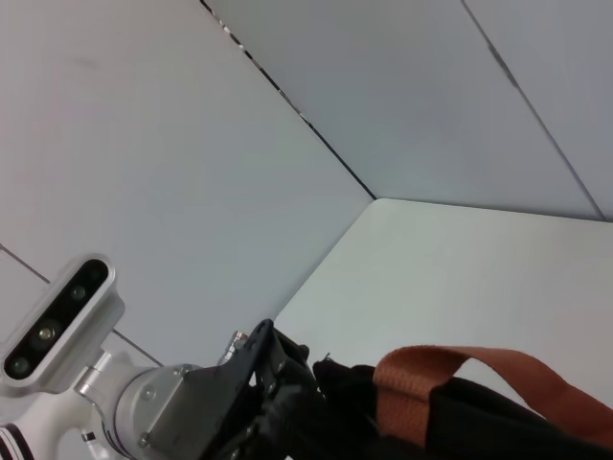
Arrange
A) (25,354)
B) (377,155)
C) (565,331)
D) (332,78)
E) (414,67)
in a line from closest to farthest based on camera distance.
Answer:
(25,354) < (565,331) < (414,67) < (332,78) < (377,155)

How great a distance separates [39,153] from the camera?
28.36 inches

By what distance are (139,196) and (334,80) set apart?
30.4 cm

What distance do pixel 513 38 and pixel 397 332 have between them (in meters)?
0.339

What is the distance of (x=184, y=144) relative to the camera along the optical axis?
0.798 metres

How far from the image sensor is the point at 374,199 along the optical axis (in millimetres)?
939

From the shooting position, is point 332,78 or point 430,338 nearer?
point 430,338

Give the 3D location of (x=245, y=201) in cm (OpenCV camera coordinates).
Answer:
(-9.9, -4.4, 85.1)

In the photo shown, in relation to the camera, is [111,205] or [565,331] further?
[111,205]

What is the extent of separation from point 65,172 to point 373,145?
15.61 inches

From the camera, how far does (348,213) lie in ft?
3.049

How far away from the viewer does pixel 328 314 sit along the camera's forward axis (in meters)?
0.786

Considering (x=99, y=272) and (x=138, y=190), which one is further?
(x=138, y=190)

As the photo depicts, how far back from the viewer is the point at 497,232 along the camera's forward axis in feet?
2.188

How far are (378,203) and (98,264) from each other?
602mm

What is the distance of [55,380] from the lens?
348 mm

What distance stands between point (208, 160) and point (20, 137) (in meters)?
0.233

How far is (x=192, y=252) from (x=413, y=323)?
34.1 centimetres

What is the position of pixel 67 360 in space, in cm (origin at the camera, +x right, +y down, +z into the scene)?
(-14.7, 7.7, 35.1)

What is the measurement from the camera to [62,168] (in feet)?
2.410

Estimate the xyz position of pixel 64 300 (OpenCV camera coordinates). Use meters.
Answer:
(-0.149, 0.041, 0.352)

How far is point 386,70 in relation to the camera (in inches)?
24.21

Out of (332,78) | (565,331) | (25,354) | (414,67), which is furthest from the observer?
(332,78)
